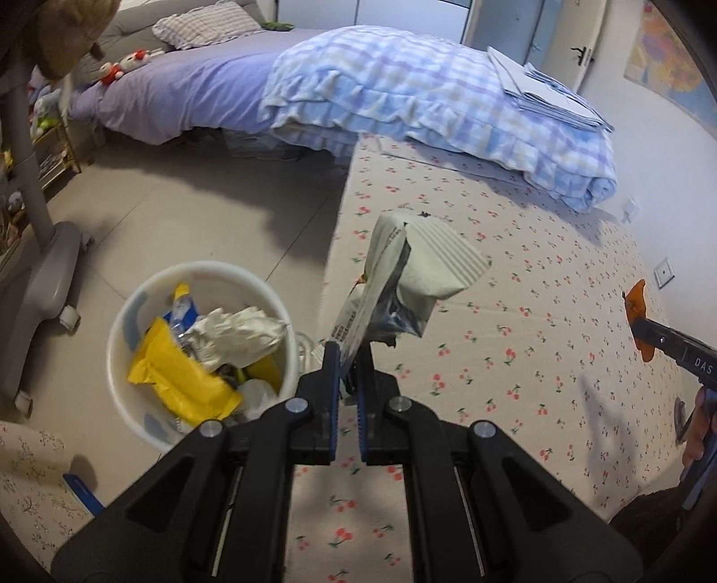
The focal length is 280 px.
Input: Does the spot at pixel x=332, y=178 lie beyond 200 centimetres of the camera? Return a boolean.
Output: false
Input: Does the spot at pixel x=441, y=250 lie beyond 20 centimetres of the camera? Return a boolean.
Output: false
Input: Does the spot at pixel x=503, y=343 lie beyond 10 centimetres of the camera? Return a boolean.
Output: true
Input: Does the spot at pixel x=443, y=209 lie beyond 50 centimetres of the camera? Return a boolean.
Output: false
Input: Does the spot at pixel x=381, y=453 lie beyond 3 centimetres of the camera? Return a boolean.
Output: true
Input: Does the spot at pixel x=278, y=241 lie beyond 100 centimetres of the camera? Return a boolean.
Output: false
